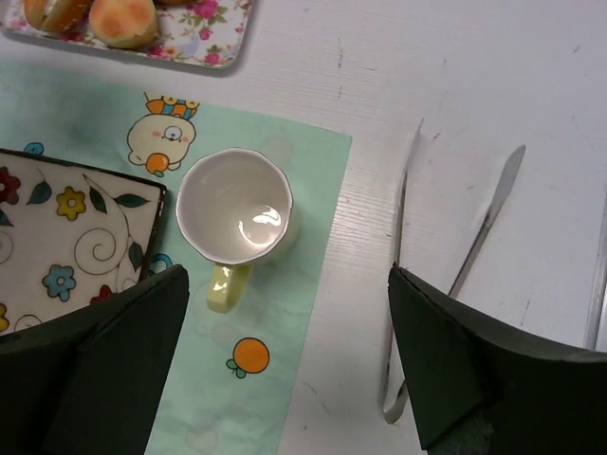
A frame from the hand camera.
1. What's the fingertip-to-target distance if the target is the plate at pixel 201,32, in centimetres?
35.5 cm
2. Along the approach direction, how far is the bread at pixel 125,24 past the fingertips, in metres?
0.306 m
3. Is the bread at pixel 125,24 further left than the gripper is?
yes
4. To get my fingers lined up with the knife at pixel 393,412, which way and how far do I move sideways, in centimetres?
8.8 cm right
